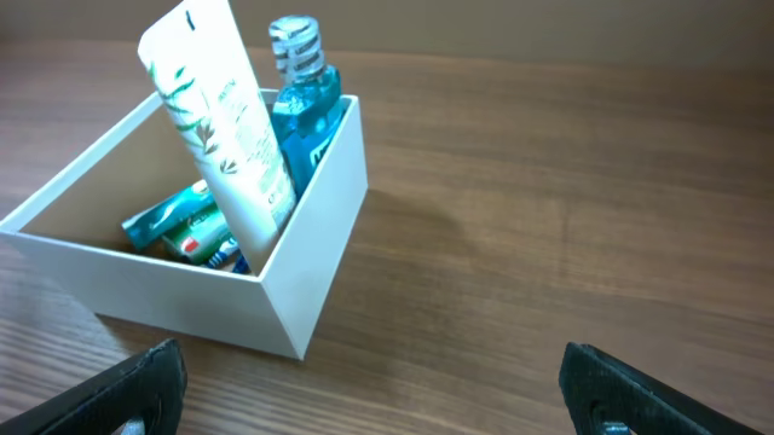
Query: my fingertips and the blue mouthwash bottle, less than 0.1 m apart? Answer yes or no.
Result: no
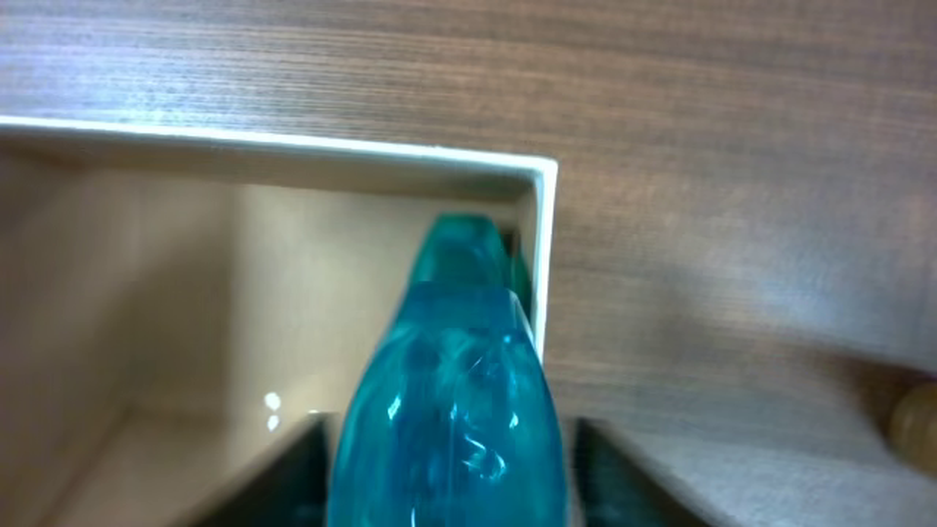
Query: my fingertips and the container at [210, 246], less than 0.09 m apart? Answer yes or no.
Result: no
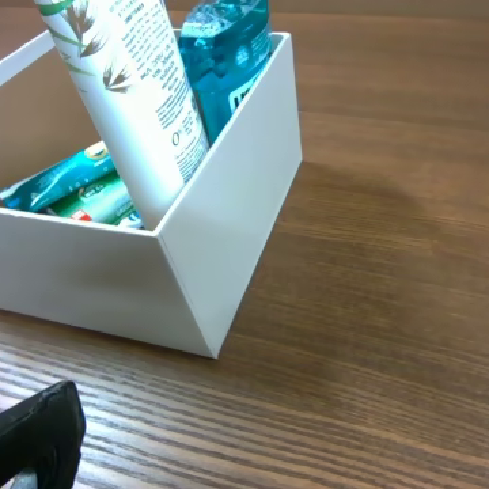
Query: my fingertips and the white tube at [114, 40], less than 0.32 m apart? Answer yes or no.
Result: yes
